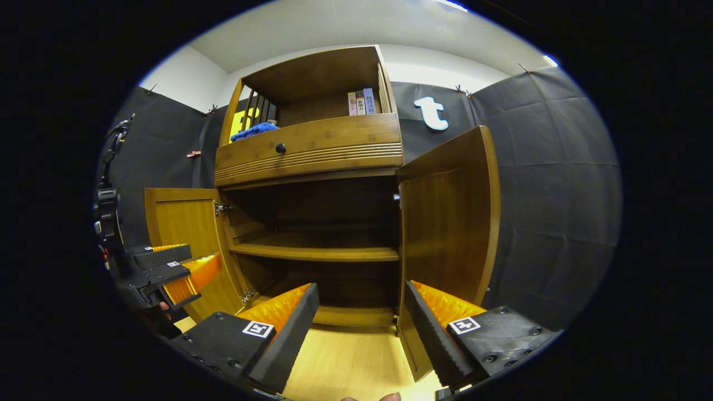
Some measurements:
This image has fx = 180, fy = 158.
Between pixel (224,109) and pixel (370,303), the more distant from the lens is pixel (224,109).
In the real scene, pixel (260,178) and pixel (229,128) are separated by 31.6cm, point to point.
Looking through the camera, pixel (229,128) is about 45.8cm away.
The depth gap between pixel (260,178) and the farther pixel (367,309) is 12.5cm.
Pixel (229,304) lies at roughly 39.0cm from the camera.
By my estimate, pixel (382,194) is 76.2cm from the camera.
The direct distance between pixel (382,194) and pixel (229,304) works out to 78.4cm.
